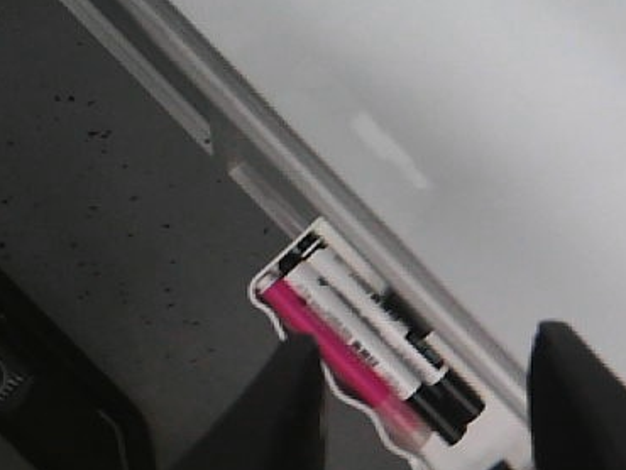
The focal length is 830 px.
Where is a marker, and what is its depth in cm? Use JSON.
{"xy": [352, 372], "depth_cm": 47.6}
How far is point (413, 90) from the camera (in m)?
0.295
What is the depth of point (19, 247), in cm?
107.5
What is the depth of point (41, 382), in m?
0.919
